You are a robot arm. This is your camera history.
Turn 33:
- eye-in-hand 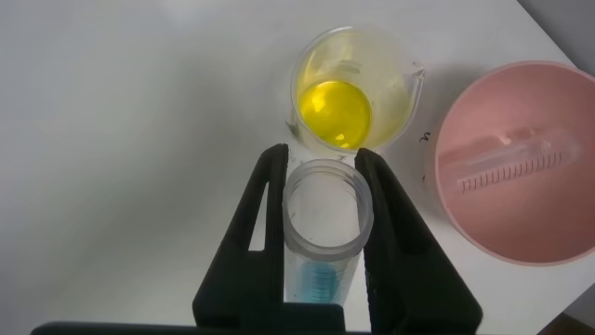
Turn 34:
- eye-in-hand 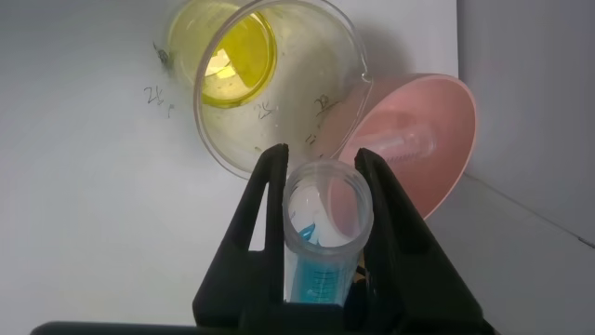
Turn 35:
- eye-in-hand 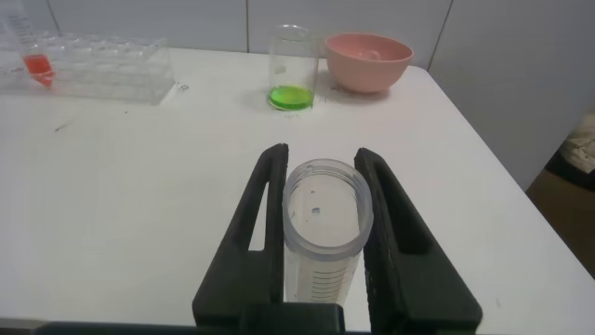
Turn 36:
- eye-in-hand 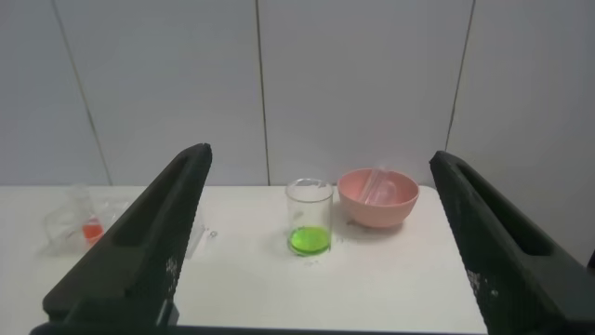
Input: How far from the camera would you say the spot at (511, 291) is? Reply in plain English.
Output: Depth: 7.4 cm.
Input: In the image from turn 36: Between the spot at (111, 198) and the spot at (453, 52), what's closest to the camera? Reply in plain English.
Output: The spot at (453, 52) sits closer.
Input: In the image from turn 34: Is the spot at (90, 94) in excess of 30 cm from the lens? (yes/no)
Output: No.
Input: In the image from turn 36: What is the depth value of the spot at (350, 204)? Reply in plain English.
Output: It's 52.5 cm away.
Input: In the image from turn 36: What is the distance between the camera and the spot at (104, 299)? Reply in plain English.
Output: Depth: 6.1 cm.
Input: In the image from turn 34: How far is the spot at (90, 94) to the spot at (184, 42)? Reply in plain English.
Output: Around 6.6 cm, point to point.
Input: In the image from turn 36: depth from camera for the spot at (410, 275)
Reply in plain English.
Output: Approximately 45.4 cm.
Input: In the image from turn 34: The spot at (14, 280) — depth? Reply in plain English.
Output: Roughly 21.7 cm from the viewpoint.
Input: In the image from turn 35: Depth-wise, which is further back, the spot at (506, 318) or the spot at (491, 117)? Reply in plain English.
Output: I'd go with the spot at (491, 117).
